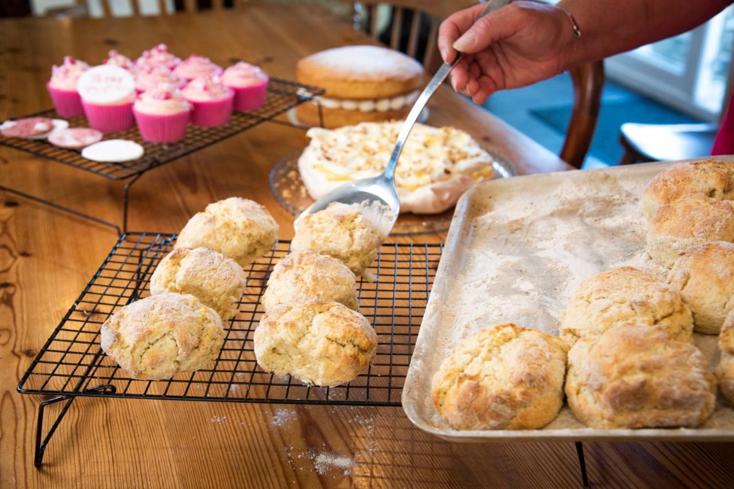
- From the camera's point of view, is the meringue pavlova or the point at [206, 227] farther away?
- Of the point at [206, 227] and the meringue pavlova, the more distant from the viewpoint is the meringue pavlova.
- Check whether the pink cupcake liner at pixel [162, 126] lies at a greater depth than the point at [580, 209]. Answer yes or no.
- yes
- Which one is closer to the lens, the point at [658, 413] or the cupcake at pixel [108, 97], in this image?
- Comparing the point at [658, 413] with the cupcake at pixel [108, 97], the nearer to the camera is the point at [658, 413].
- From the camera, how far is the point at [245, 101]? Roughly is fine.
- The point at [245, 101] is at a depth of 1.13 m.
